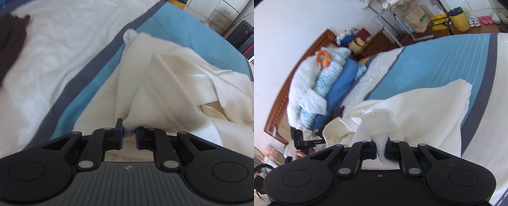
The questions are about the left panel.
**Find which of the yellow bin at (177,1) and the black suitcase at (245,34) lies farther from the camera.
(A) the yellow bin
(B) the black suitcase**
(A)

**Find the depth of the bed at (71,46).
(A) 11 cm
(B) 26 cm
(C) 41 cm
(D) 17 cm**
(B)

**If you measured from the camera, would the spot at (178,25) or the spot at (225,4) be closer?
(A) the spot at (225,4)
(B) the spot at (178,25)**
(B)

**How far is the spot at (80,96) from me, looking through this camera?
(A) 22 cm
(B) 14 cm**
(A)

